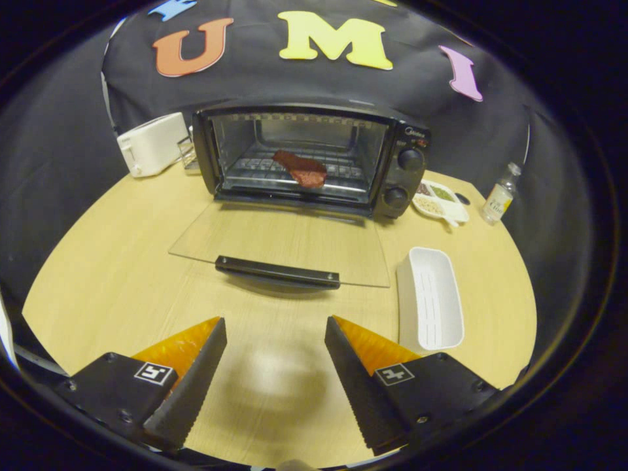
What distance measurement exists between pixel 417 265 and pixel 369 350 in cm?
22.3

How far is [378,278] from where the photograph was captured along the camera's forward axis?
269 mm

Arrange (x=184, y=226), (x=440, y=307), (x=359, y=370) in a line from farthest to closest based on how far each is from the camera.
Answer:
1. (x=184, y=226)
2. (x=440, y=307)
3. (x=359, y=370)

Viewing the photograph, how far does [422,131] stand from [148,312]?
45.1 centimetres

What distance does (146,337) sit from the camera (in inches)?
6.19

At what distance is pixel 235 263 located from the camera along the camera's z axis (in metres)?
0.209

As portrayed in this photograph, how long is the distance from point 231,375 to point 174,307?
117 mm

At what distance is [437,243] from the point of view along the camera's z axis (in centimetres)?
34.2

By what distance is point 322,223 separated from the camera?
0.348 metres

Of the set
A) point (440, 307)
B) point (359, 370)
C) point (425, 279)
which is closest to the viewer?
point (359, 370)

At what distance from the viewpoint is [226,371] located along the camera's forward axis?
0.502ft

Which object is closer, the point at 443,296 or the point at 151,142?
the point at 443,296

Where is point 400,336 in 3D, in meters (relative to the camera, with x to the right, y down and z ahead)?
(0.105, 0.129, 0.200)

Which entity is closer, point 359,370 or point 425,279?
point 359,370

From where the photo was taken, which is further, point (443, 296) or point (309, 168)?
point (309, 168)

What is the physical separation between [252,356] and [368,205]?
0.987 ft

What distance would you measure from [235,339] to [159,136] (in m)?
0.566

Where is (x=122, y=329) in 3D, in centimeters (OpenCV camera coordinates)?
(-23.4, 13.9, 15.3)

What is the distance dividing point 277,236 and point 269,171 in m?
0.161

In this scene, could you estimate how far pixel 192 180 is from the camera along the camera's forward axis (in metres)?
0.417

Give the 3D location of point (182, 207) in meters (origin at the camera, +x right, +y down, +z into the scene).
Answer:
(-0.250, -0.064, 0.344)

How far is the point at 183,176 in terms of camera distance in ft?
1.404

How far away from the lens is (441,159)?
626 millimetres
